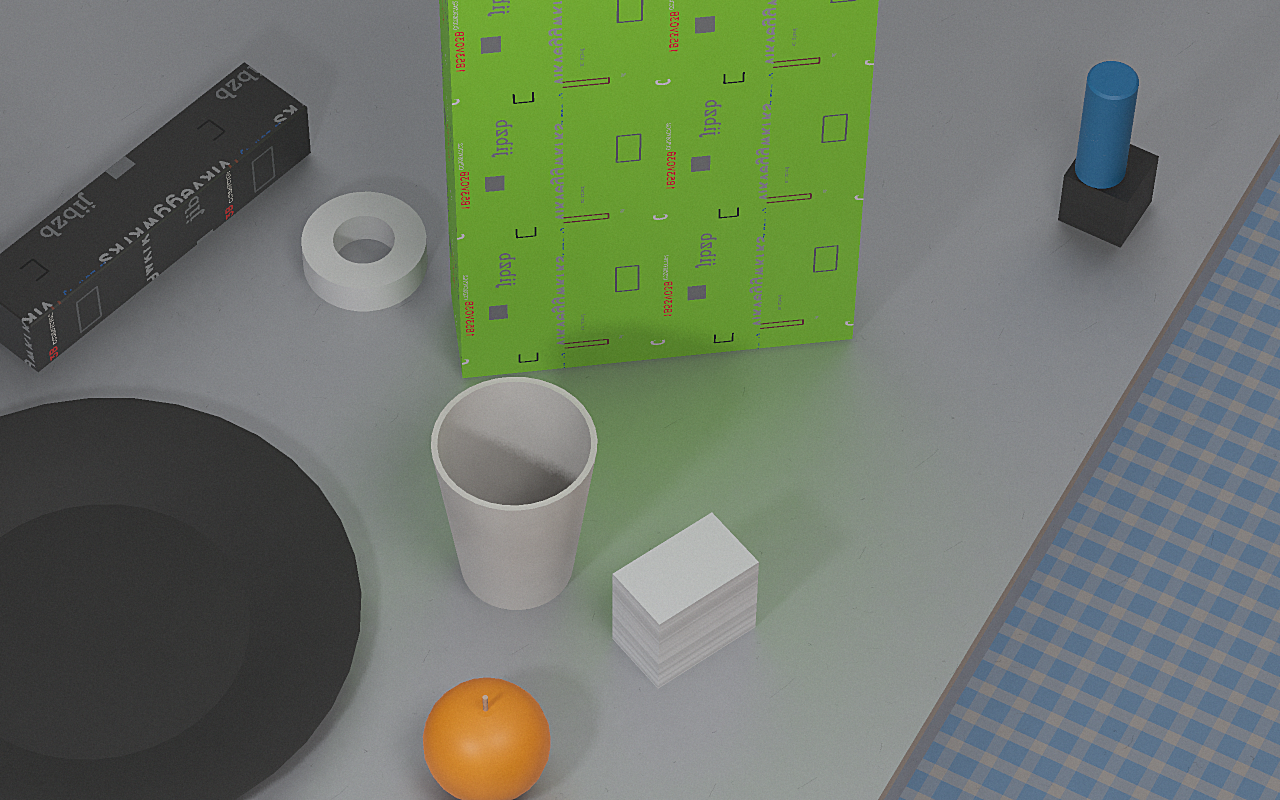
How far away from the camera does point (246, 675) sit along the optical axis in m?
2.109

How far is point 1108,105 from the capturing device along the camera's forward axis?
2204mm

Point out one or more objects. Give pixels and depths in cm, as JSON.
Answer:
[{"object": "cup", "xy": [515, 466], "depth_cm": 214.1}]

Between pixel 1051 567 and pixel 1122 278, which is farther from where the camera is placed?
pixel 1051 567

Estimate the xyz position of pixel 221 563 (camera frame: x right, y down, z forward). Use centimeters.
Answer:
(-20.6, 8.1, 215.0)

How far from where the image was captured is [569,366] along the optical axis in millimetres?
2229

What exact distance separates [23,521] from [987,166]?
0.545m

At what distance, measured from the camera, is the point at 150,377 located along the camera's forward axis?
2.224 meters

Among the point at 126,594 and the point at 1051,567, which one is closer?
the point at 126,594

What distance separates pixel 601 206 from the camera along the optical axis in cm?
213.0

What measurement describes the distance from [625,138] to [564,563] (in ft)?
0.687

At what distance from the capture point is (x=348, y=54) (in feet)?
7.735

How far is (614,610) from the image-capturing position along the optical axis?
6.918ft

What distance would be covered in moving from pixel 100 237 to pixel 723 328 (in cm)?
32.2

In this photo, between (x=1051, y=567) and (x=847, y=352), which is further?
(x=1051, y=567)

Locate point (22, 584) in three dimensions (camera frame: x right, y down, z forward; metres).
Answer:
(-0.303, 0.091, 2.142)

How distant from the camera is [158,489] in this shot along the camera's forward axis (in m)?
2.173

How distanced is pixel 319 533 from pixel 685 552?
18.7cm
